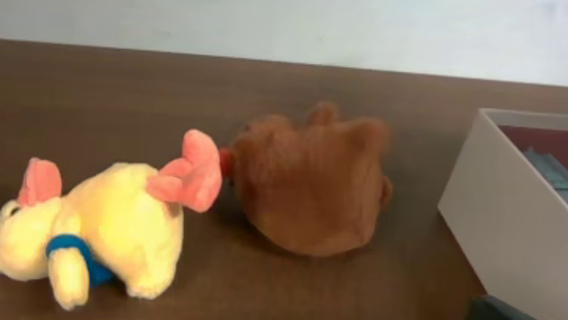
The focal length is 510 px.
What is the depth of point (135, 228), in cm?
28.5
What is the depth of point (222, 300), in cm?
31.5
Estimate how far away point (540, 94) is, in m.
0.634
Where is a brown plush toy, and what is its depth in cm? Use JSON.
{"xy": [303, 170], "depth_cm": 32.8}
